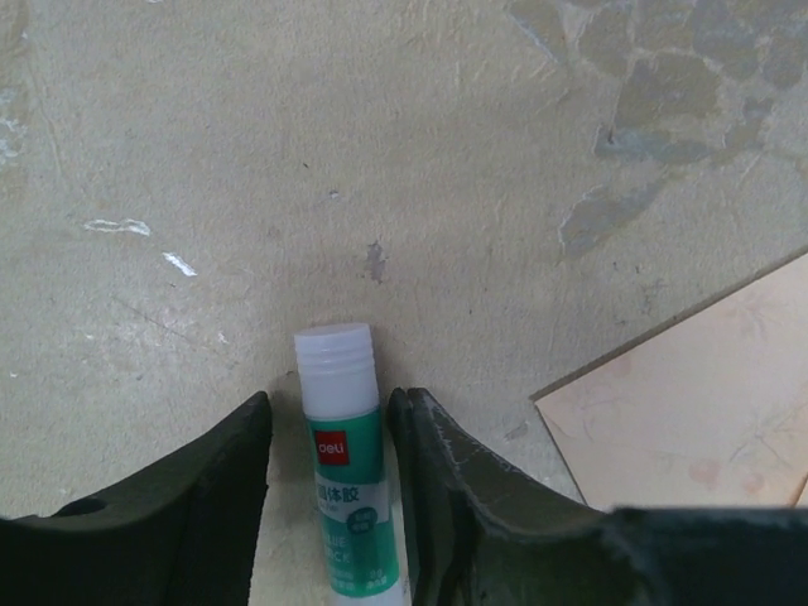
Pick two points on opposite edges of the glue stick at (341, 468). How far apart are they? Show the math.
True size ≈ 1.7 cm
Endpoints: (315, 472), (383, 463)
Apparent size = sqrt((383 - 315)^2 + (472 - 463)^2) = 69 px
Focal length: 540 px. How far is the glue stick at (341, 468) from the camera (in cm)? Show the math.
Depth = focal length * true size / apparent size = 540 * 1.7 / 69 = 13.3 cm
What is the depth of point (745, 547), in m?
0.032
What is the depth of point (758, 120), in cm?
15.1
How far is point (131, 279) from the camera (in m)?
0.147
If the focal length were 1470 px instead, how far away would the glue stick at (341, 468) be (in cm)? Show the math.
Depth = focal length * true size / apparent size = 1470 * 1.7 / 69 = 36.2 cm
